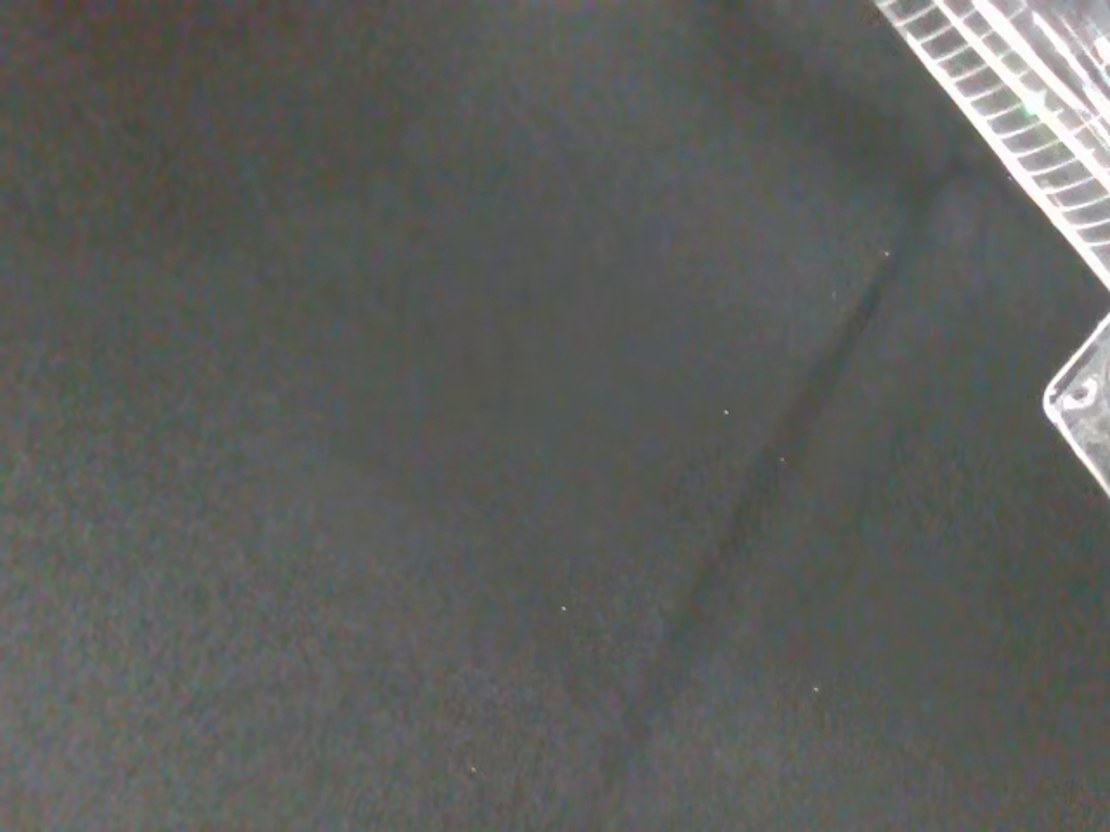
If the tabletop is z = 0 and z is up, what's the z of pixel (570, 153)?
0 cm
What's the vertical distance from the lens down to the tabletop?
26 cm
